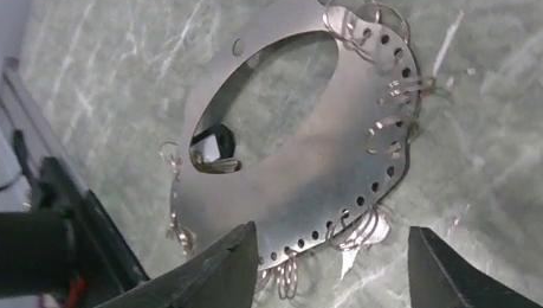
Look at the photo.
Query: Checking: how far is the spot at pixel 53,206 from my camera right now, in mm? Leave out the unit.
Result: 453
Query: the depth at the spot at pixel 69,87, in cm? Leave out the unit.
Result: 48.1
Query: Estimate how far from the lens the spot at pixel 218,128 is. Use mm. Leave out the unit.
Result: 288
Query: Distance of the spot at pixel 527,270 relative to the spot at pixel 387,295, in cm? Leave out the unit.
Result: 5.9
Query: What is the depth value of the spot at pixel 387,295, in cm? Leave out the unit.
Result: 19.5
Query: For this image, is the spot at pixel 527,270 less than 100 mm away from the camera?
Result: nope
